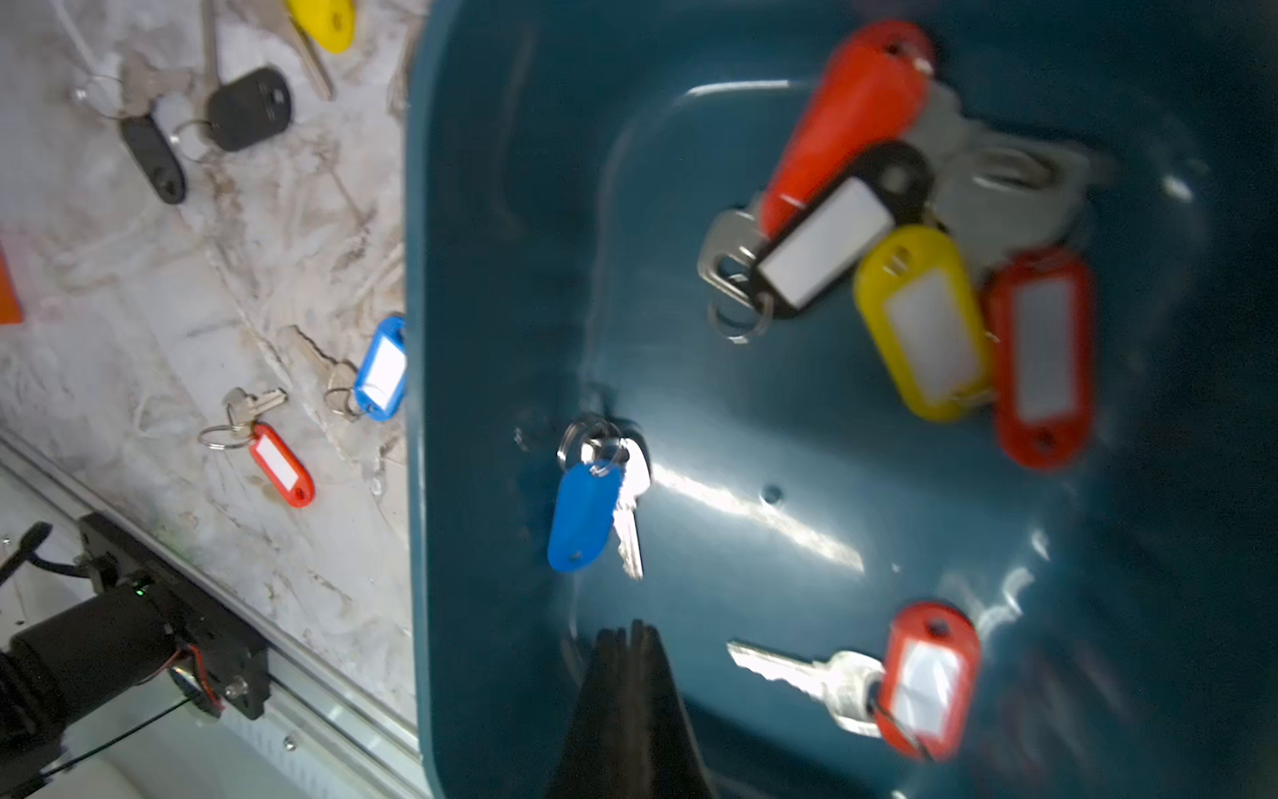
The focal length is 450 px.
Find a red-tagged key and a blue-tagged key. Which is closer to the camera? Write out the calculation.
Red-tagged key: pixel (268, 451), depth ≈ 23.7 cm
Blue-tagged key: pixel (588, 495), depth ≈ 14.9 cm
Compare the depths: 14.9 < 23.7
Answer: blue-tagged key
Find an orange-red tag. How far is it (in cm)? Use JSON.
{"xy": [934, 644], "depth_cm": 12.8}
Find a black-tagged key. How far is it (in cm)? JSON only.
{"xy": [250, 106], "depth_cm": 18.2}
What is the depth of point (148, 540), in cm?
32.6
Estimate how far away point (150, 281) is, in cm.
24.5
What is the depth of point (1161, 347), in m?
0.094
